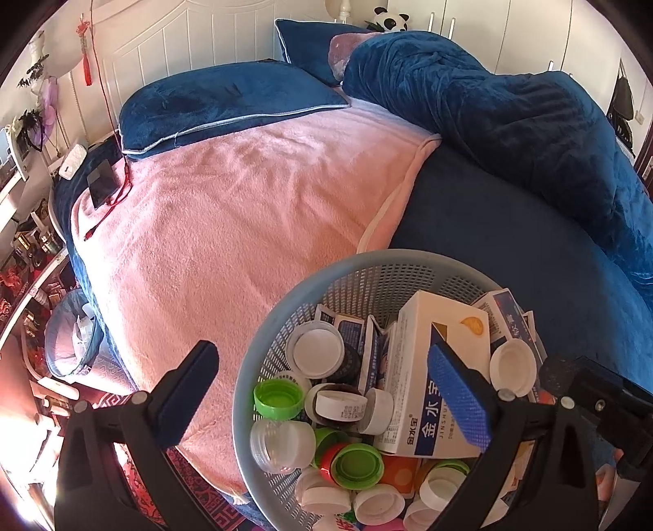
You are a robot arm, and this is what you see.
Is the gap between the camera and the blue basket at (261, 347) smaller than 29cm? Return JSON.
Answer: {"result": true}
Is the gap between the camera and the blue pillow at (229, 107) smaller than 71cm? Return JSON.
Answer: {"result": true}
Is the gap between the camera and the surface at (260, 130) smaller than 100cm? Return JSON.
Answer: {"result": true}
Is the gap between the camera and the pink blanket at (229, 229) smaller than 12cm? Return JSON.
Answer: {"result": false}
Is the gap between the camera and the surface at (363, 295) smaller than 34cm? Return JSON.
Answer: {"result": true}
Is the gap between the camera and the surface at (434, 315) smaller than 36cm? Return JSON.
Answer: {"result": true}
